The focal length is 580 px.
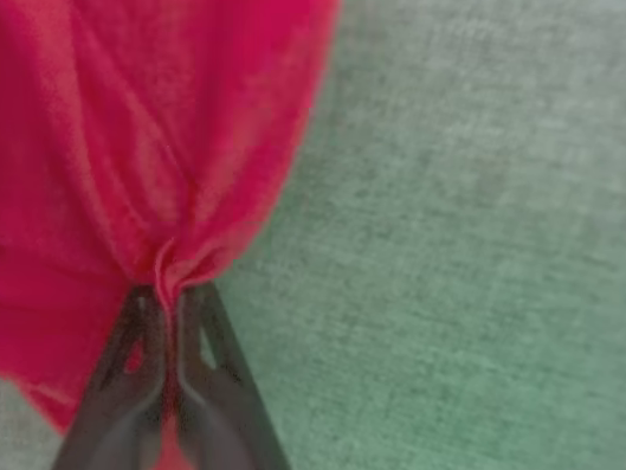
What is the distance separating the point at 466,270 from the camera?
88 millimetres

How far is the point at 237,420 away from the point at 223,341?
0.045 feet

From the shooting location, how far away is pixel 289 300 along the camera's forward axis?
89mm

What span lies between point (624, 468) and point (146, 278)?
76 millimetres

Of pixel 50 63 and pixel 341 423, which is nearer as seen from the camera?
pixel 50 63

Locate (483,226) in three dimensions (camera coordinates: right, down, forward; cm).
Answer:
(2.2, -0.1, 8.6)

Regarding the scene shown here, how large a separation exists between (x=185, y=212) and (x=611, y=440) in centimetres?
7.0

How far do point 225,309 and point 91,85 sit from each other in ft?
0.126

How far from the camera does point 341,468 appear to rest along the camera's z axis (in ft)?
0.334

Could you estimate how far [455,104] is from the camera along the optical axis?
0.261 ft

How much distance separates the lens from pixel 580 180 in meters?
0.084

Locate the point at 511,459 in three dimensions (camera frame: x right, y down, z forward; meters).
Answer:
(0.029, 0.034, 0.101)

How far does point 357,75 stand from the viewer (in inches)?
3.05

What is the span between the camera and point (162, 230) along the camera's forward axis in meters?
0.084

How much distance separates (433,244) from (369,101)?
0.072 ft

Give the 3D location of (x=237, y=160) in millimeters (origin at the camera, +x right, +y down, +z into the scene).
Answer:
(-10, -10, 80)

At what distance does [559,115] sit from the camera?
0.081 metres

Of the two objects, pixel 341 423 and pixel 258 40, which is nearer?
pixel 258 40

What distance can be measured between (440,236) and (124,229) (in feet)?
0.145

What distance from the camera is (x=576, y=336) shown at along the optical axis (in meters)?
0.093
